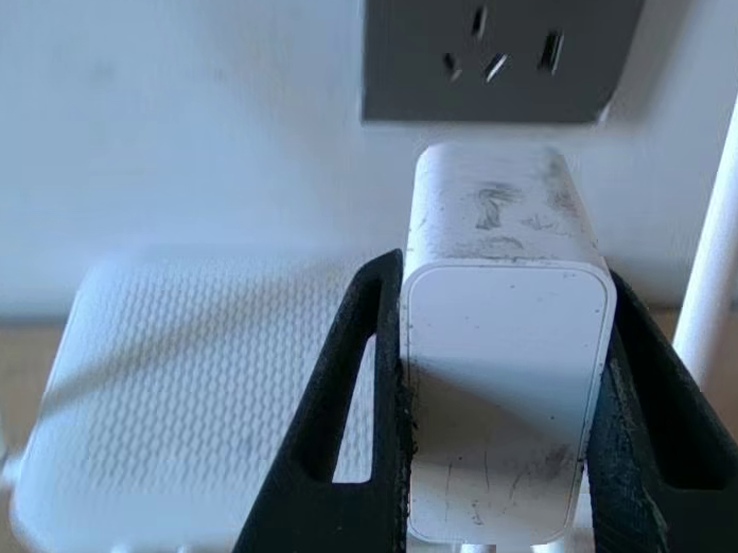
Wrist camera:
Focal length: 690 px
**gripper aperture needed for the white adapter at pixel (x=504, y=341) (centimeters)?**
That'd be about 3.0 centimeters.

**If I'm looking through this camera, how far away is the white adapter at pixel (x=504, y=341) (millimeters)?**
Somewhere near 100 millimeters.

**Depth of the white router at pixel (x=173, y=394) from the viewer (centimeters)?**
Roughly 25.1 centimeters.

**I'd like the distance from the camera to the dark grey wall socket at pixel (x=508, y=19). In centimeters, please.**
It's 22.3 centimeters away.

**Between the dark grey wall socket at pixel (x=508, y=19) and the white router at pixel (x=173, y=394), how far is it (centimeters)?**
Approximately 17.5 centimeters.

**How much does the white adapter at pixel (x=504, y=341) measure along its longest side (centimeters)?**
7.0 centimeters end to end.

